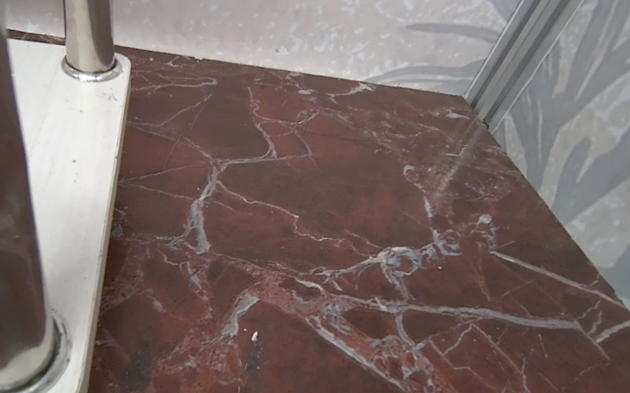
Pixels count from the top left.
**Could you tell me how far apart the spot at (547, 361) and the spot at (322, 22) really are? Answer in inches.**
Somewhere around 13.0 in.

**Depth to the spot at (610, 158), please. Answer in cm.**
Estimated at 41.5 cm.

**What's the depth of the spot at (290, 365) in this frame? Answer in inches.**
I'd estimate 8.0 in.

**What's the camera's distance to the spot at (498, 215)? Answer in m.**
The camera is 0.353 m from the spot at (498, 215).

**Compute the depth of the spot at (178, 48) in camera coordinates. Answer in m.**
About 0.421 m from the camera.

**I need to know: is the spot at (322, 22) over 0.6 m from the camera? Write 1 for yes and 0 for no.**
0

